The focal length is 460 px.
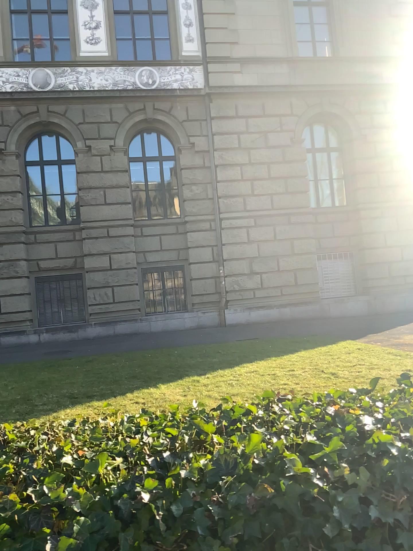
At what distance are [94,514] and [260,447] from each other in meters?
0.53

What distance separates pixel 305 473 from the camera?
4.36 feet

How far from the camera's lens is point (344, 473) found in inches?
52.1

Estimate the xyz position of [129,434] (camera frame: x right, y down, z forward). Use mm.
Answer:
(-265, 572, 1583)

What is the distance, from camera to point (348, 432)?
1539 millimetres

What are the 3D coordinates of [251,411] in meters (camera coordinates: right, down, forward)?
(0.18, 0.55, 1.79)

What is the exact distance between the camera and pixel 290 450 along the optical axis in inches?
56.6

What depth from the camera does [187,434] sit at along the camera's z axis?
1.57 meters

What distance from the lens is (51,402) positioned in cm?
475

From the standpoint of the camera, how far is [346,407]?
1.65 meters

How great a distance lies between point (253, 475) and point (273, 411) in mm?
482

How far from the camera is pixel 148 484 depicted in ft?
4.15

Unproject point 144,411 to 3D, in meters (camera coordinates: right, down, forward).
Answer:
(-0.25, 0.57, 1.83)

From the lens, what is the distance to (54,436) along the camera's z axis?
5.38ft
